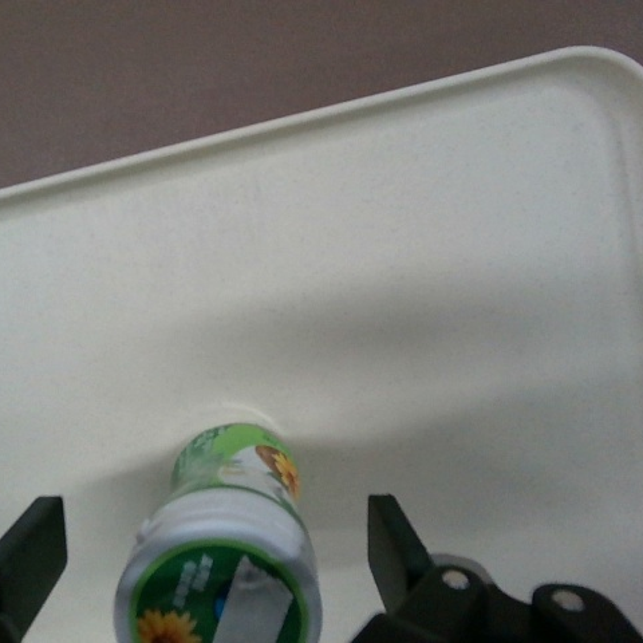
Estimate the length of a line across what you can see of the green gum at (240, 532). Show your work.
Real size ≈ 4.6 cm
Edge pixels: (138, 532), (307, 532)
Size in the image = 307 − 138 = 169 px
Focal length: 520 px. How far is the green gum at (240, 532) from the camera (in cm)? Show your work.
Distance from the camera = focal length × real size ÷ size in the image = 520 × 4.6 ÷ 169 = 14.2 cm
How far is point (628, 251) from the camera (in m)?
0.197
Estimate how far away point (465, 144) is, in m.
0.195
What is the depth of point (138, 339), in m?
0.208
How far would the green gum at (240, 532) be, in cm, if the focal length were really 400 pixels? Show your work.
Distance from the camera = focal length × real size ÷ size in the image = 400 × 4.6 ÷ 169 = 10.9 cm
